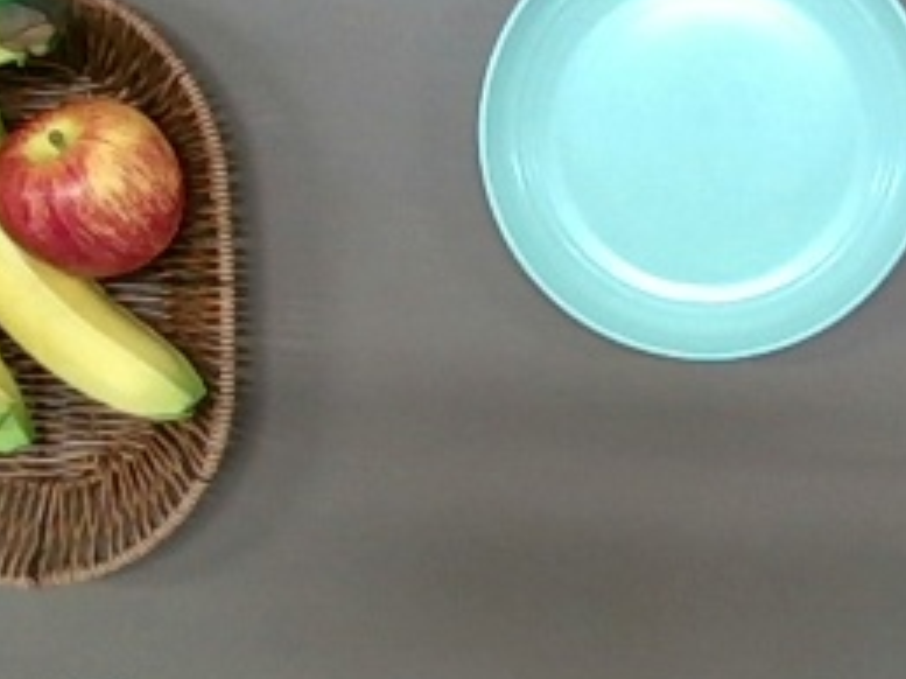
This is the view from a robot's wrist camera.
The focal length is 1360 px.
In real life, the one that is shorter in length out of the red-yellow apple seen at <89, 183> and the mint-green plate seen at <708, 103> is the red-yellow apple.
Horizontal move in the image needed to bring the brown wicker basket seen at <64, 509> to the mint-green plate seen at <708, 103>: right.
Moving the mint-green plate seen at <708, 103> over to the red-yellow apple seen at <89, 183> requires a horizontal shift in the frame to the left.
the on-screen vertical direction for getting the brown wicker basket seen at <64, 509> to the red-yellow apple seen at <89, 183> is up
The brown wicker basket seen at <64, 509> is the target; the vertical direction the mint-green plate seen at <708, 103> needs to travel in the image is down.
